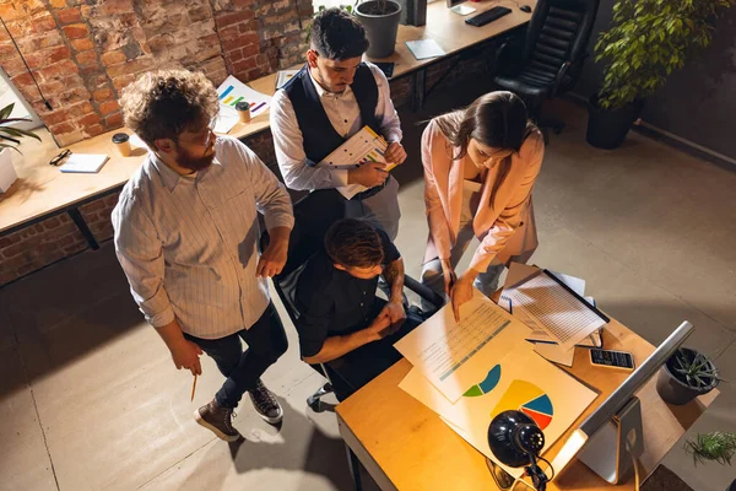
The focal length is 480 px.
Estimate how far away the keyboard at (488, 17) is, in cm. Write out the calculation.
Edge pixels: (468, 25), (508, 7)
Real size across the line of sight ≈ 33.9 cm
Apparent size = sqrt((508 - 468)^2 + (25 - 7)^2) = 44 px
Depth = focal length * real size / apparent size = 480 * 33.9 / 44 = 369.8 cm
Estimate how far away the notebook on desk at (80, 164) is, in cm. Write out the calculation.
Edge pixels: (59, 170), (108, 156)
Real size across the line of sight ≈ 27.8 cm
Apparent size = sqrt((108 - 59)^2 + (170 - 156)^2) = 51 px
Depth = focal length * real size / apparent size = 480 * 27.8 / 51 = 261.6 cm
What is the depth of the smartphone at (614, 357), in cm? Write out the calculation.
Edge pixels: (590, 355), (634, 362)
Real size across the line of sight ≈ 14.8 cm
Apparent size = sqrt((634 - 590)^2 + (362 - 355)^2) = 45 px
Depth = focal length * real size / apparent size = 480 * 14.8 / 45 = 157.9 cm
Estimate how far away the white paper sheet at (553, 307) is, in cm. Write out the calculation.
Edge pixels: (517, 269), (595, 331)
Real size across the line of sight ≈ 36.1 cm
Apparent size = sqrt((595 - 517)^2 + (331 - 269)^2) = 100 px
Depth = focal length * real size / apparent size = 480 * 36.1 / 100 = 173.3 cm
